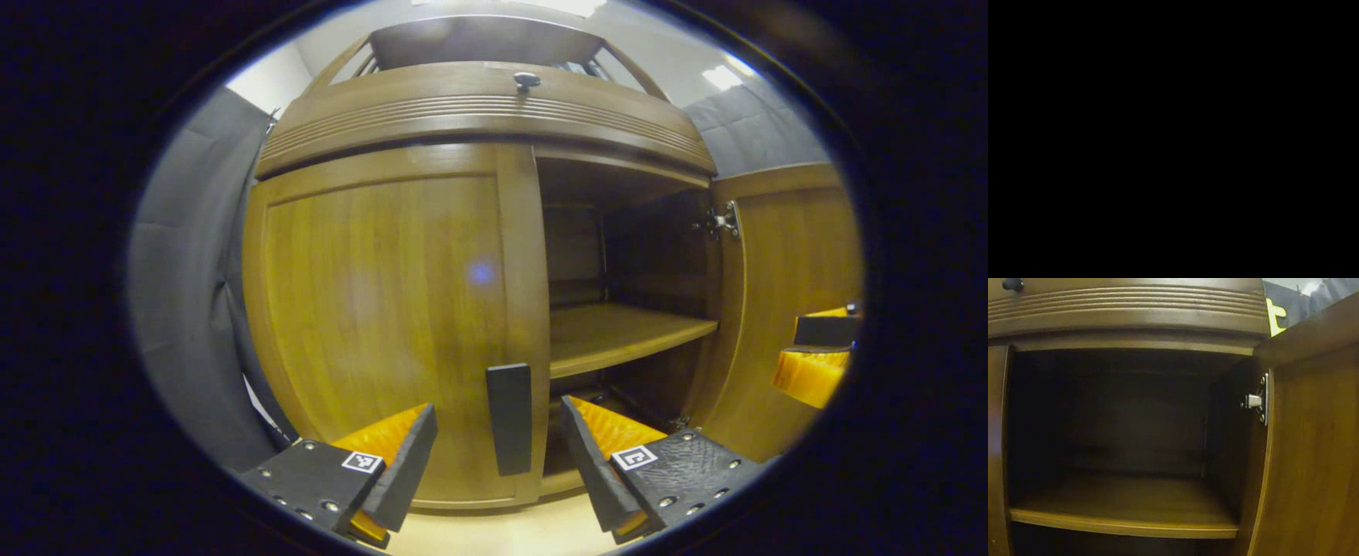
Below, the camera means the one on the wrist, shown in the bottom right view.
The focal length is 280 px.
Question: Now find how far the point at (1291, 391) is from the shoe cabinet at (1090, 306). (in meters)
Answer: 0.214 meters

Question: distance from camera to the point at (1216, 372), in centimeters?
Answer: 47.8 centimeters

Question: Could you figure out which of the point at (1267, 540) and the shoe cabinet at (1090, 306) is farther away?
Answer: The shoe cabinet at (1090, 306)

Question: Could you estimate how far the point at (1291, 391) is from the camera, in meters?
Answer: 0.216 meters

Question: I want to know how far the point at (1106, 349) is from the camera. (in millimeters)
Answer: 284 millimeters

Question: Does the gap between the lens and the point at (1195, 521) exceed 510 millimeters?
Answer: No

